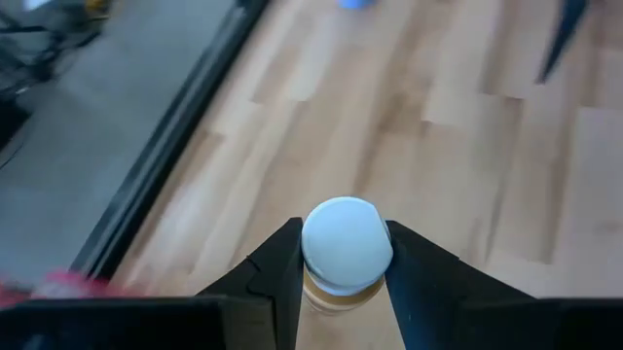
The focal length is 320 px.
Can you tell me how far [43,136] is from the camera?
193.9 cm

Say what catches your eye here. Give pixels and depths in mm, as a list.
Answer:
- bottle (347, 247): 90 mm

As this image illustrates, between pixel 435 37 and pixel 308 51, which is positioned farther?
pixel 308 51

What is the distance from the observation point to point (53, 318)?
1.41 inches

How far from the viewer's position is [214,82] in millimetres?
427

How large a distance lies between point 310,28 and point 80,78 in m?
2.331

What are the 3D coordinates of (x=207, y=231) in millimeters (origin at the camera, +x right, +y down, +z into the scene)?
(-117, 60, 347)

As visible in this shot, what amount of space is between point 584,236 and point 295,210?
24.8 cm

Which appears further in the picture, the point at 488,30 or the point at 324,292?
the point at 488,30

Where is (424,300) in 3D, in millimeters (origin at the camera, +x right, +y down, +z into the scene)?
(25, 28, 72)

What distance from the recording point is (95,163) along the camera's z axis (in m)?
1.711

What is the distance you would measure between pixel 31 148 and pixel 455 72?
247.0 cm

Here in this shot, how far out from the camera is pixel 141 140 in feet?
5.539

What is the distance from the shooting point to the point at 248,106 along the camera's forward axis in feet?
1.332

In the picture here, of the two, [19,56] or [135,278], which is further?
[19,56]

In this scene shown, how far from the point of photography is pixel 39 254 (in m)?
1.553

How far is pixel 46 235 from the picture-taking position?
159.3 cm

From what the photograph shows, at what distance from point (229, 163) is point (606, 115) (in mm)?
380
